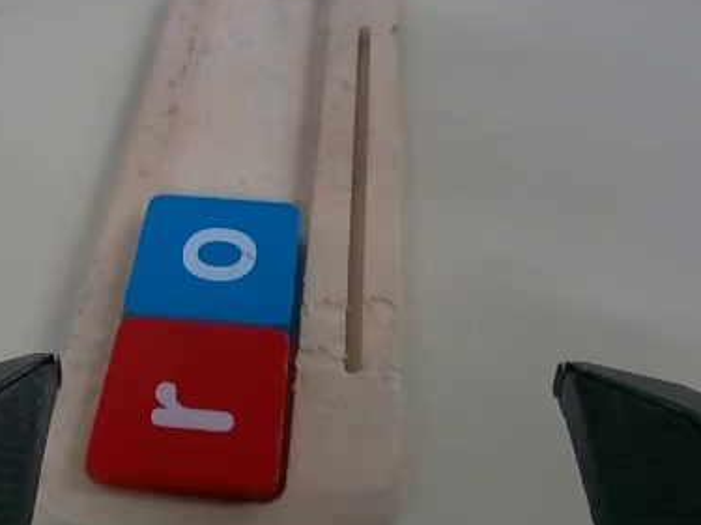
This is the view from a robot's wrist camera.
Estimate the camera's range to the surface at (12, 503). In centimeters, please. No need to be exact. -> 8 centimeters
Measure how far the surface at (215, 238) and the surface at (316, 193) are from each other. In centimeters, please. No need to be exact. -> 3 centimeters
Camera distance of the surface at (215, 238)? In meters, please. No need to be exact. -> 0.14 meters
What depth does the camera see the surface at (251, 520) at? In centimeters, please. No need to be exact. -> 11 centimeters
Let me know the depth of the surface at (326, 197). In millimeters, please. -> 162 millimeters
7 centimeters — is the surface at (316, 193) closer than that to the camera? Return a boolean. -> false
